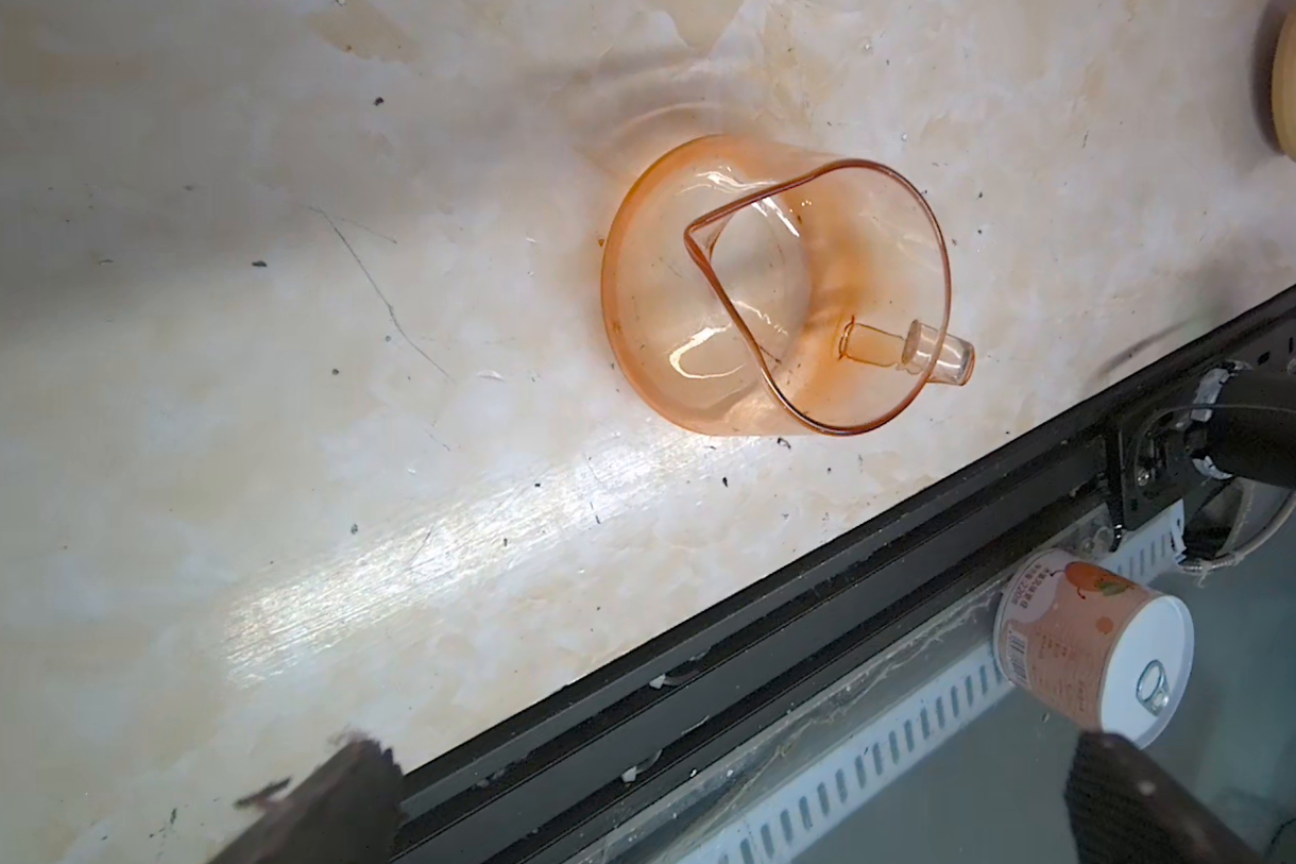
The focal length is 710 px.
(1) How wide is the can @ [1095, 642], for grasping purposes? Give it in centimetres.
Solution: 6.8 cm
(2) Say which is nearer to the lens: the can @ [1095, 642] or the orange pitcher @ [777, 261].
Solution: The orange pitcher
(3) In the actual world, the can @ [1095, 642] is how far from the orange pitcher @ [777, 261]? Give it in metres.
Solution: 0.229 m
